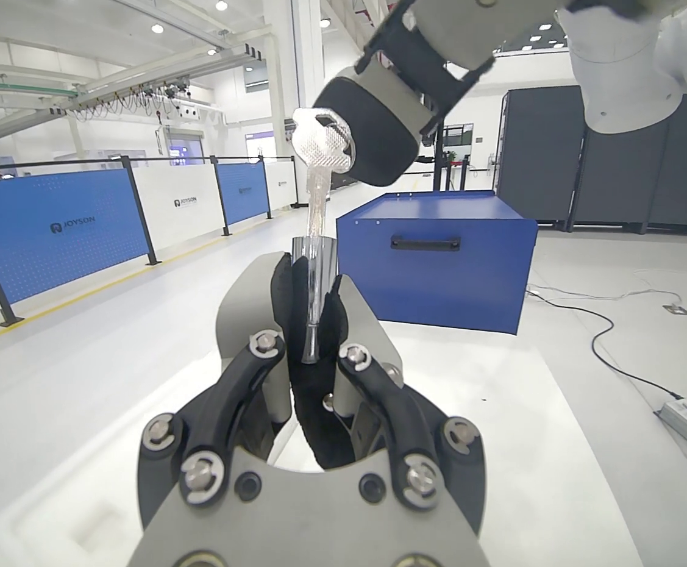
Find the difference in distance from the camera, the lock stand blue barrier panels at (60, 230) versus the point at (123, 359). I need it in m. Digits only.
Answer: 0.72
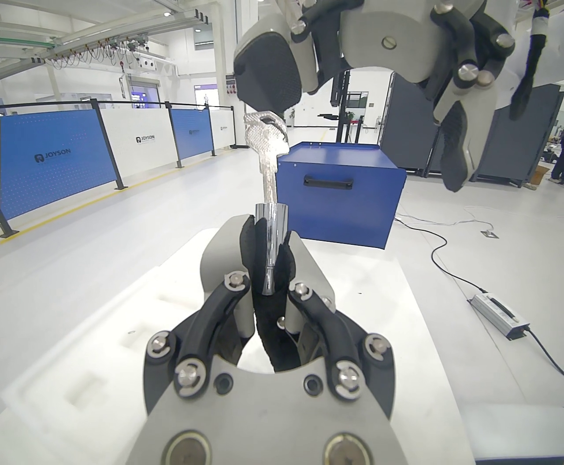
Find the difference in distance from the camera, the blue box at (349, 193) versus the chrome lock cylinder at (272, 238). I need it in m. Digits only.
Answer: 0.50
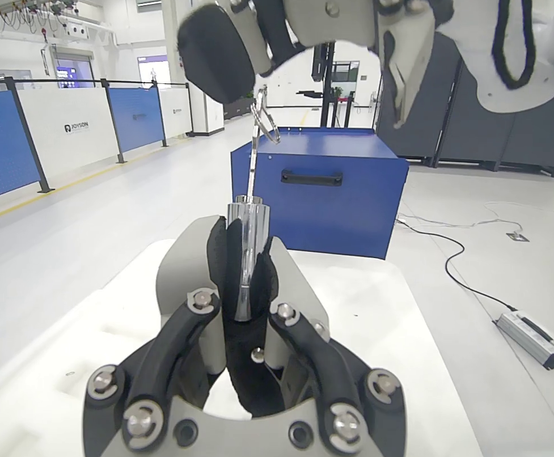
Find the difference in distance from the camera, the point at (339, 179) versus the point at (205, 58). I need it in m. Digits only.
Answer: 0.46
